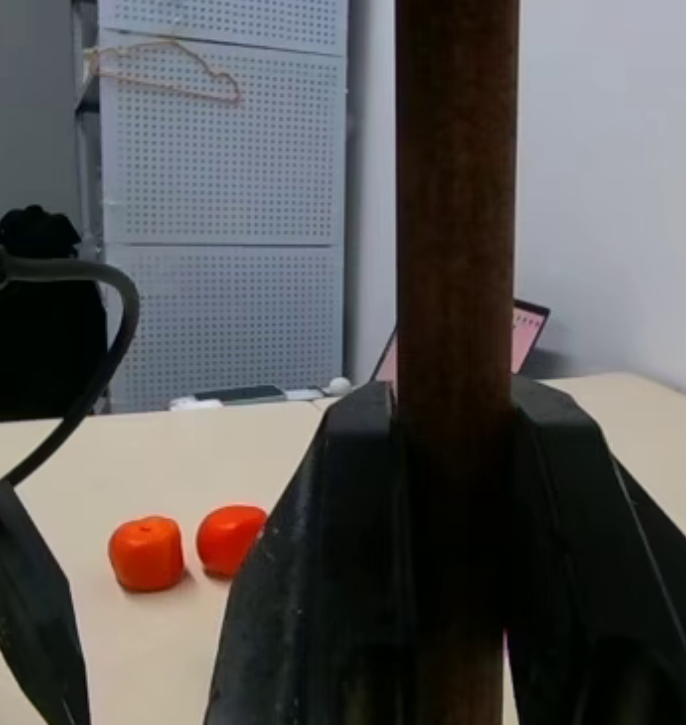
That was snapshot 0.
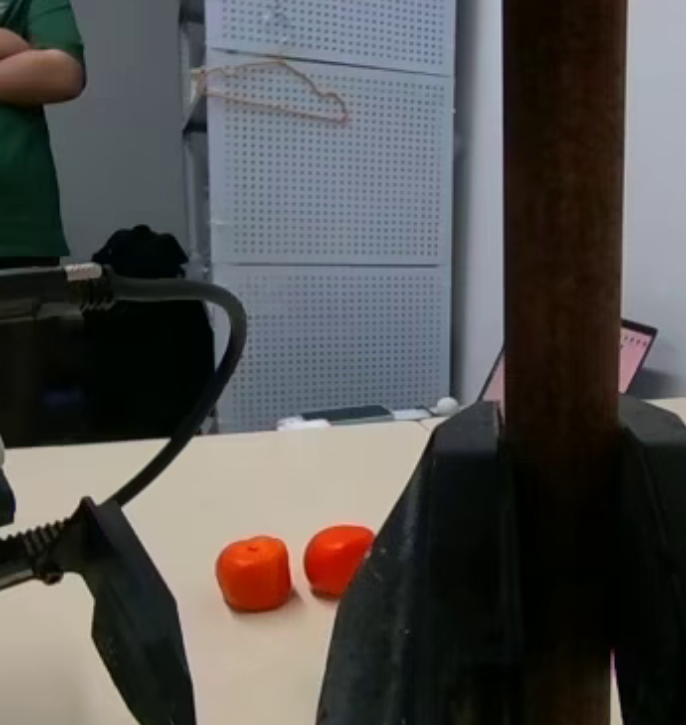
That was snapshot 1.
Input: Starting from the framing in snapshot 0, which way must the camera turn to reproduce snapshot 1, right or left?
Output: Left
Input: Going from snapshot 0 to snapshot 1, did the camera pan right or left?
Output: Left
